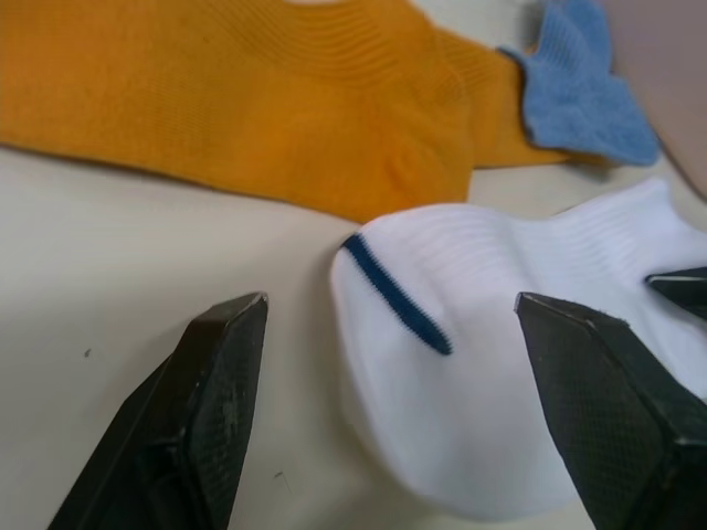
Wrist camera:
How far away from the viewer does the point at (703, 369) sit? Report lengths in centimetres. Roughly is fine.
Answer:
19 cm
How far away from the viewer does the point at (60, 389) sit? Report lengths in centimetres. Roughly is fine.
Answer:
8 cm
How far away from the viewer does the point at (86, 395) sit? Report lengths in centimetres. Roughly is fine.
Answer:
8 cm
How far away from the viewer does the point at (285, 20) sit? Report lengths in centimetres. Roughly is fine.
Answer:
14 cm
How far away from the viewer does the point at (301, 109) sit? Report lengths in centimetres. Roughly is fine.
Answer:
13 cm
